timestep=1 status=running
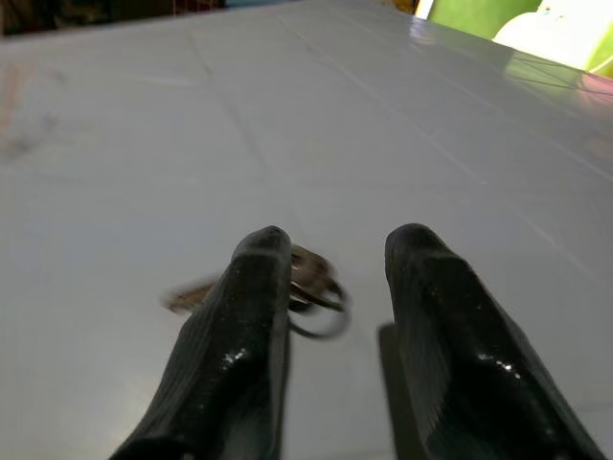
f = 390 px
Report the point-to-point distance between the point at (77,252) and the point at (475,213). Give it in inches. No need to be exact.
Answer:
approximately 7 in
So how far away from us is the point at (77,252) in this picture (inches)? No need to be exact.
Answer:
approximately 5 in
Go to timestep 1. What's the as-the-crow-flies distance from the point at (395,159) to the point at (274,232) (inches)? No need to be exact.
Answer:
approximately 5 in
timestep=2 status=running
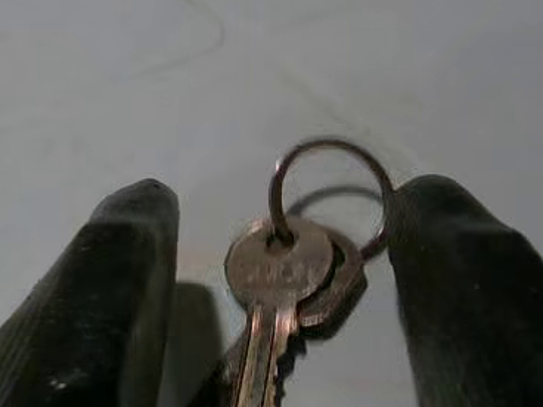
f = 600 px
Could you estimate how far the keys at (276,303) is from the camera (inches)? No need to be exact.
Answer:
approximately 4 in
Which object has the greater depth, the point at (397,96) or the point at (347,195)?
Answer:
the point at (397,96)
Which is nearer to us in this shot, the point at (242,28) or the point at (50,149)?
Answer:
the point at (50,149)
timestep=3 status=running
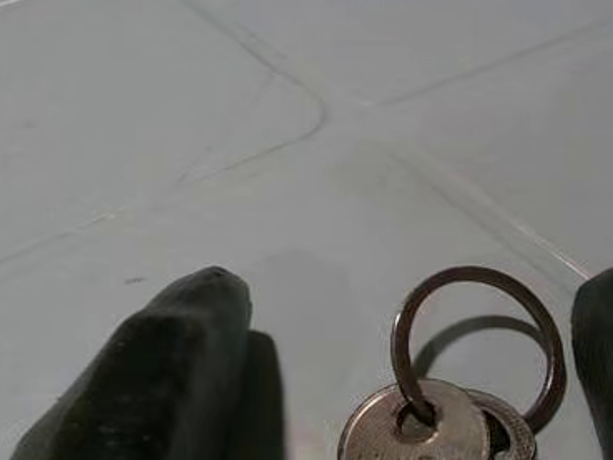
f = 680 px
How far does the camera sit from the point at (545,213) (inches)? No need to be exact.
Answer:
approximately 5 in
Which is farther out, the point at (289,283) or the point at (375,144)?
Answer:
the point at (375,144)
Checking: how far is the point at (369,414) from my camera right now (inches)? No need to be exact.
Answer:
approximately 4 in
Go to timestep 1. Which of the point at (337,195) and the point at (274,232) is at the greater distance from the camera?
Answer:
the point at (337,195)
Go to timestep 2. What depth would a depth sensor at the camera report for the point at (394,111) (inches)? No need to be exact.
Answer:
approximately 6 in
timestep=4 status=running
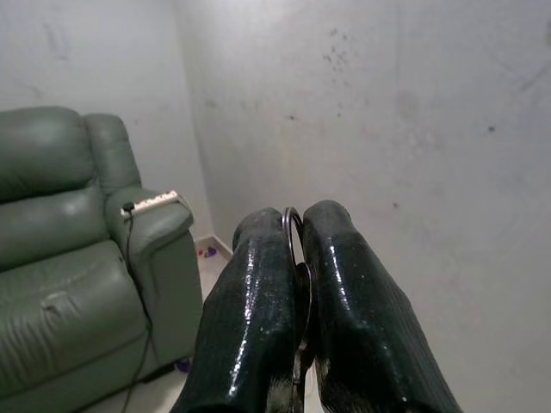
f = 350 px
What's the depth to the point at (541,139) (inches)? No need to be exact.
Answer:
approximately 18 in
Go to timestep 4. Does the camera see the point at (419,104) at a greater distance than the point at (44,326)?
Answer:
no
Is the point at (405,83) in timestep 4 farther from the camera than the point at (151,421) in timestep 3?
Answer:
yes
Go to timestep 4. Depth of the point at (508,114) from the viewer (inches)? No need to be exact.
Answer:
approximately 19 in
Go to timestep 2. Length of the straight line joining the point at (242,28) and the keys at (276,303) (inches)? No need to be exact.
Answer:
approximately 4 in
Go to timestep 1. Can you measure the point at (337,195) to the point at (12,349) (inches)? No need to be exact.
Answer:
approximately 5 in
